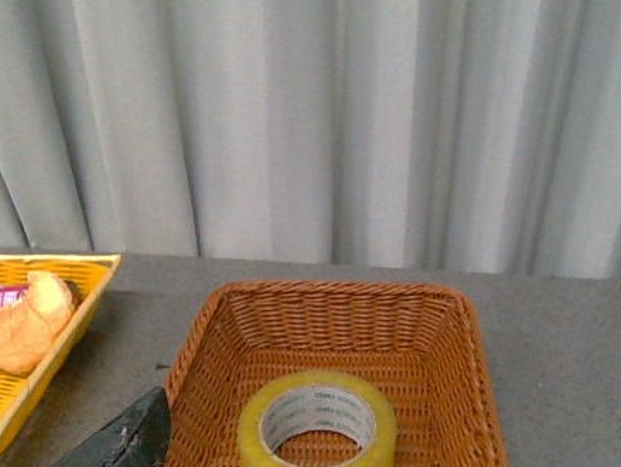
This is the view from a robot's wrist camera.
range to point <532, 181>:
66.6cm
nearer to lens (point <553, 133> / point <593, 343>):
point <593, 343>
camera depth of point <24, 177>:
69.4cm
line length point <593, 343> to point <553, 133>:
24.6cm
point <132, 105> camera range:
63.5cm
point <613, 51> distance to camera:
57.7cm
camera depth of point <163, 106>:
64.6cm
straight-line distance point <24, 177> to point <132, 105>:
17.4cm
